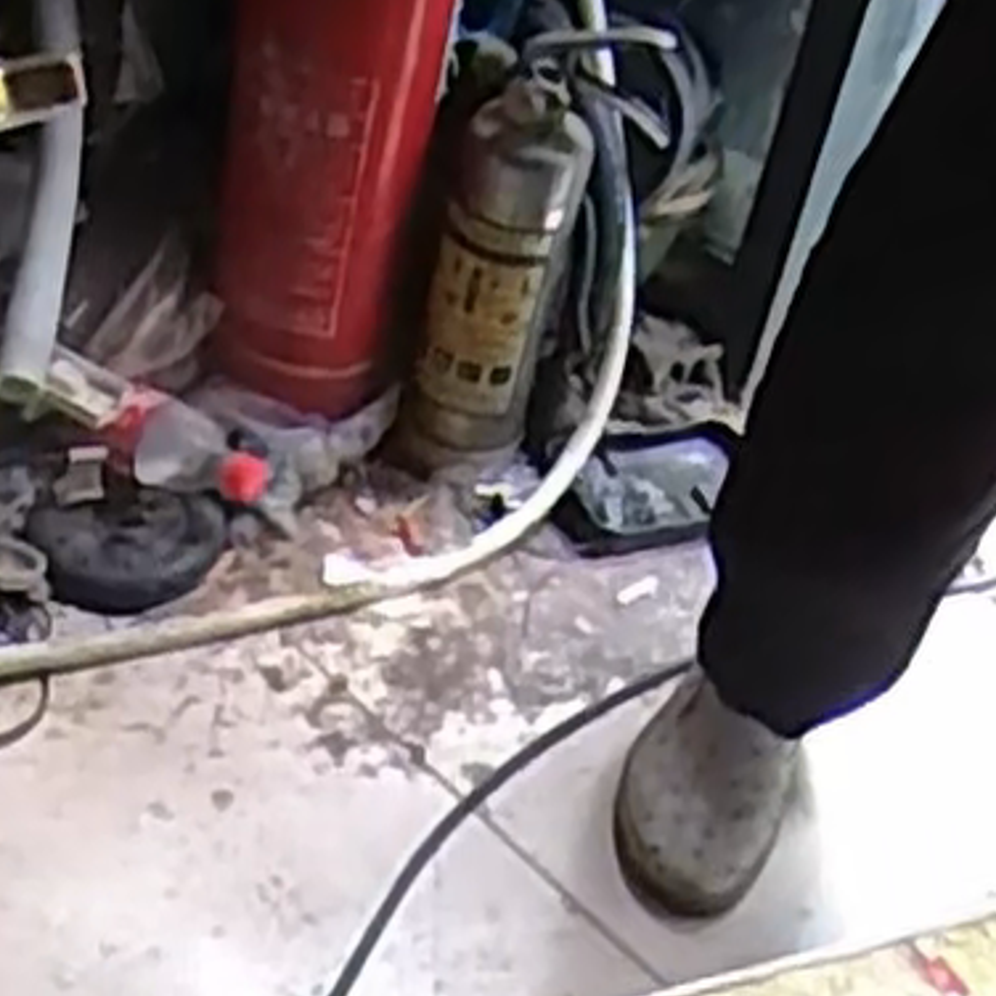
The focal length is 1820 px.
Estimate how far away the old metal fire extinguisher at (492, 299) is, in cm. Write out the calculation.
Edges: (543, 76), (436, 475)
Physical size ≈ 29.7 cm
Apparent size = √((543 - 436)² + (475 - 76)²) = 413 px
Distance from the camera = focal length · physical size / apparent size = 1820 · 29.7 / 413 = 130.9 cm
